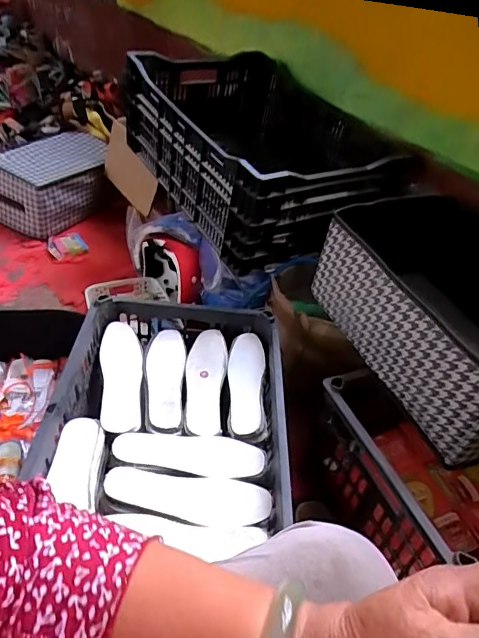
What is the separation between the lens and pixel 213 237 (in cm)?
109.1

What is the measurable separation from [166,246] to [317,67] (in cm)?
61.7

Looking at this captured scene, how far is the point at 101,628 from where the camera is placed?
241 mm

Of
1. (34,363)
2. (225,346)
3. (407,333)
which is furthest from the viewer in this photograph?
(34,363)

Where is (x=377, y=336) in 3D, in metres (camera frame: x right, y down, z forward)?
(0.222, 0.029, 0.756)

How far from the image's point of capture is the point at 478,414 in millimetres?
612

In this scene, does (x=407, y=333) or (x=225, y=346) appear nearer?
(x=407, y=333)

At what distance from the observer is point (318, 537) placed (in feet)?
1.28

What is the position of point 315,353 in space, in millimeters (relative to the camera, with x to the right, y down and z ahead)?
(154, 69, 951)

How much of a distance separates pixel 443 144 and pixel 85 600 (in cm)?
96.1

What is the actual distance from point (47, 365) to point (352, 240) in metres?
0.70

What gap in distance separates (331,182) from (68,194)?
3.161 ft

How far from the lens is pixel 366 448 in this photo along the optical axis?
0.73 meters

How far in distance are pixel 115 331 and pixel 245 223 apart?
0.32 m

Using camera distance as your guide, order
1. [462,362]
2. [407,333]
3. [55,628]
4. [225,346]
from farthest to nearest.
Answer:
[225,346] → [407,333] → [462,362] → [55,628]

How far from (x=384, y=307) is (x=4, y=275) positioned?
112.5 centimetres

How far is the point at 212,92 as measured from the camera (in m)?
1.25

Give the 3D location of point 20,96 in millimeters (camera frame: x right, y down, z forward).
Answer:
(-1037, -1055, 2218)

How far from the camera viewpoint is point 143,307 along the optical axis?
2.959ft

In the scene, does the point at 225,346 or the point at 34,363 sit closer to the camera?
the point at 225,346

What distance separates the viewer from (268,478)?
0.68 meters

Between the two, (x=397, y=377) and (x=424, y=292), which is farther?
(x=424, y=292)

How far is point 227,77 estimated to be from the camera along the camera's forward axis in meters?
1.24
